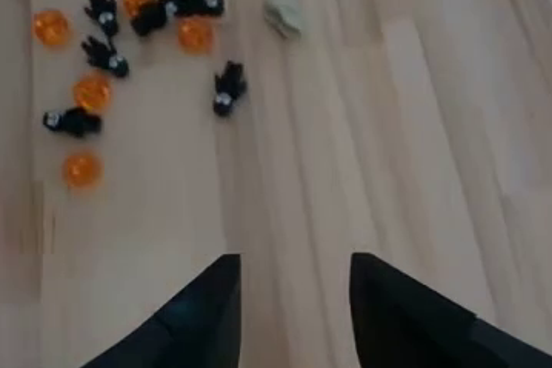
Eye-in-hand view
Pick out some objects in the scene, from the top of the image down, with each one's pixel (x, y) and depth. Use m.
1. orange bead: [51, 26]; 0.335 m
2. orange bead: [196, 34]; 0.329 m
3. small black figurine: [103, 56]; 0.324 m
4. small black figurine: [231, 85]; 0.315 m
5. orange bead: [93, 93]; 0.319 m
6. small black figurine: [77, 122]; 0.312 m
7. orange bead: [82, 170]; 0.309 m

